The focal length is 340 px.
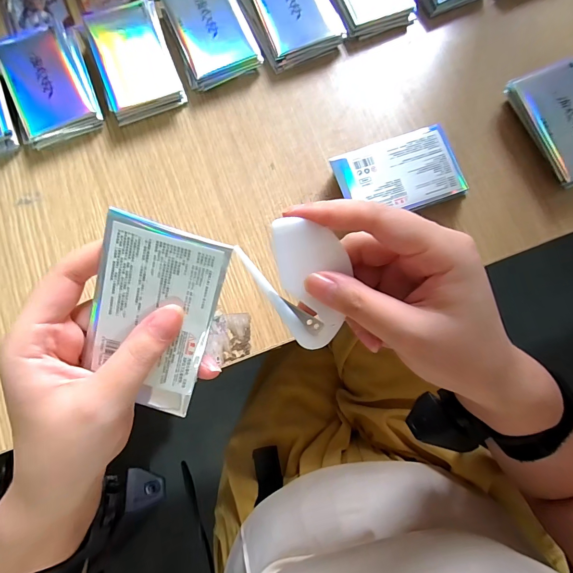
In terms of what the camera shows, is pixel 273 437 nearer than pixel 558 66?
No

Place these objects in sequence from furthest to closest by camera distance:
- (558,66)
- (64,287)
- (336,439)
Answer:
1. (336,439)
2. (558,66)
3. (64,287)

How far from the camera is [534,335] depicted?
1.168 m

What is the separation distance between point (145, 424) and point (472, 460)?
0.861 meters

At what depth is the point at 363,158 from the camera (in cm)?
27.1

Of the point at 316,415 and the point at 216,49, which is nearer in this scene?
the point at 216,49

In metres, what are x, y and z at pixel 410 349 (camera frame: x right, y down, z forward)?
(0.059, 0.030, 0.162)

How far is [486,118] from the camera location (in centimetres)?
30.3

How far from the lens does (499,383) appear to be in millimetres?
174

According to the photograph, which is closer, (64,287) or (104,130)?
(64,287)

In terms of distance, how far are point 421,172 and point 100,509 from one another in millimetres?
339

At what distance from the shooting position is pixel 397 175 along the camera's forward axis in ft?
0.887

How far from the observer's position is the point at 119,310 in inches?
6.62

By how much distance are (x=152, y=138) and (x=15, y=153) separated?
11.8cm

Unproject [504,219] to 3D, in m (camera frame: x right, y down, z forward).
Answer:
(0.183, -0.056, 0.285)

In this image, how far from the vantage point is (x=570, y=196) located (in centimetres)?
28.5

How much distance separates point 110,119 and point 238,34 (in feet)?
0.446

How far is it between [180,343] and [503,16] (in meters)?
0.419

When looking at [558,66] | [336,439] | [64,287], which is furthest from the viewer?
[336,439]

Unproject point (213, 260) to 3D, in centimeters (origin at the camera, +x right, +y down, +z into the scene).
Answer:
(-3.4, -1.2, 16.1)

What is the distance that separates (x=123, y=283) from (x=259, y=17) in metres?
0.282

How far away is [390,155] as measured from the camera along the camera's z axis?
0.273m

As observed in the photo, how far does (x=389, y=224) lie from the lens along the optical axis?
0.157 meters
